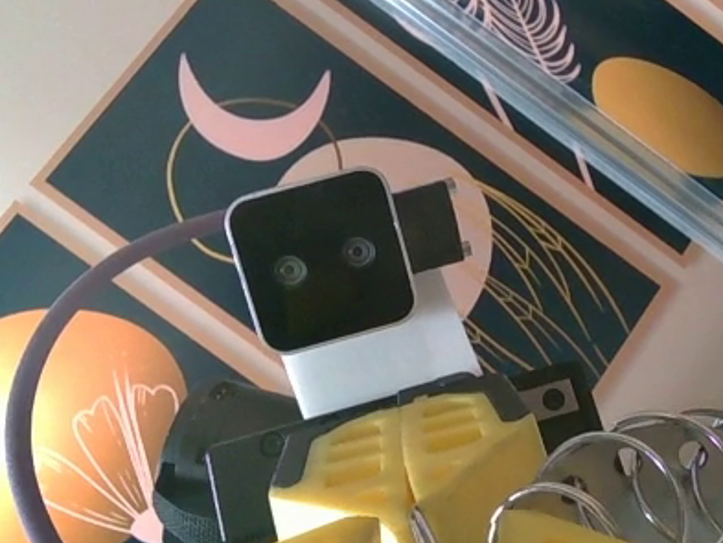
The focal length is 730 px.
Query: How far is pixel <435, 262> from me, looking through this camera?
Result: 19.1cm
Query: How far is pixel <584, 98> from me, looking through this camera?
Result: 78.4cm
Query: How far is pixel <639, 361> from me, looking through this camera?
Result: 78.9cm
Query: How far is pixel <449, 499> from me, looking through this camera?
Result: 10.7cm
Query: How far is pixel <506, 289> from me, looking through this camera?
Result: 79.7cm
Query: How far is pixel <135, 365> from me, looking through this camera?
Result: 77.5cm
